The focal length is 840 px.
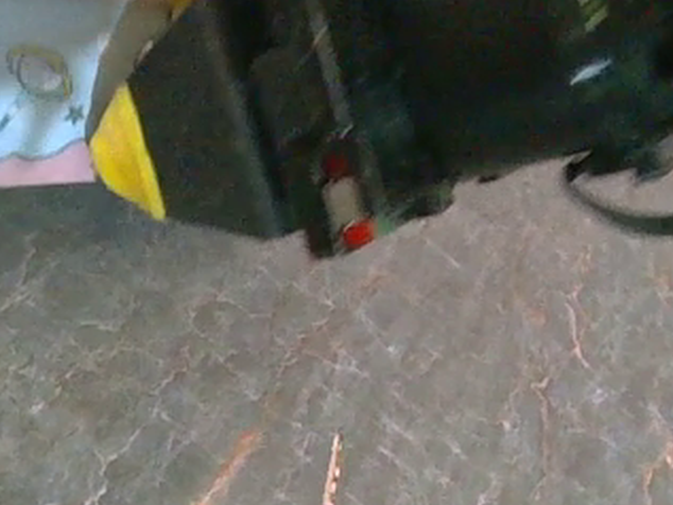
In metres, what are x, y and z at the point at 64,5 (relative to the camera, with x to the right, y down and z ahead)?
(-0.068, -0.062, 0.209)

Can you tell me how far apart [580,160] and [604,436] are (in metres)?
0.235

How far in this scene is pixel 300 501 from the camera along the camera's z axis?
26.6cm

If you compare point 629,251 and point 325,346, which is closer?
point 325,346

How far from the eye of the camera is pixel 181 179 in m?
0.211

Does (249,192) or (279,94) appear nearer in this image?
(279,94)

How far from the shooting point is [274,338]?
0.304 m

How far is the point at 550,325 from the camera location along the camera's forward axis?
412 mm

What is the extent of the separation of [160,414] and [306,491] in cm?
5.5

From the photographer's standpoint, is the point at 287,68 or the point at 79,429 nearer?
the point at 287,68

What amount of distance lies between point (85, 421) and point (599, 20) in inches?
6.86

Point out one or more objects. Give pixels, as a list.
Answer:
- key [328, 501]

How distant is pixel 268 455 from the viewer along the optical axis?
0.270 metres

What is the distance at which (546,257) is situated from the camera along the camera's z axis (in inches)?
17.72

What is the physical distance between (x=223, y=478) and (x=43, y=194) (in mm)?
116

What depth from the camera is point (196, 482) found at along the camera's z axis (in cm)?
24.8

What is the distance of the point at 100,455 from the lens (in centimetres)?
23.6

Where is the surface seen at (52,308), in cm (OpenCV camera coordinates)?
(-9.0, 1.8, 25.8)
